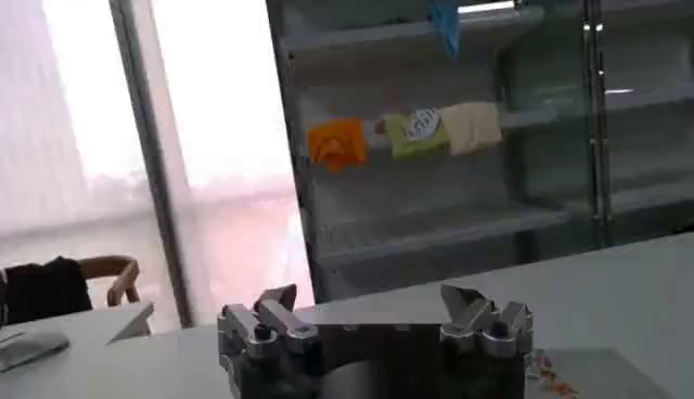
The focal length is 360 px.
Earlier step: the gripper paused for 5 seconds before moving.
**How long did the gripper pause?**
The gripper paused for 5 seconds.

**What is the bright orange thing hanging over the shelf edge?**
It looks like a piece of orange cloth.

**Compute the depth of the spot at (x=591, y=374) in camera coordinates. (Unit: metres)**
0.36 metres or so.

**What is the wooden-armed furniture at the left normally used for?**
Sitting on.

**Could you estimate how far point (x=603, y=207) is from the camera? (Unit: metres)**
1.15 metres, roughly.

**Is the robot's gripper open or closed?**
The gripper is open, with its two jaws spread apart.

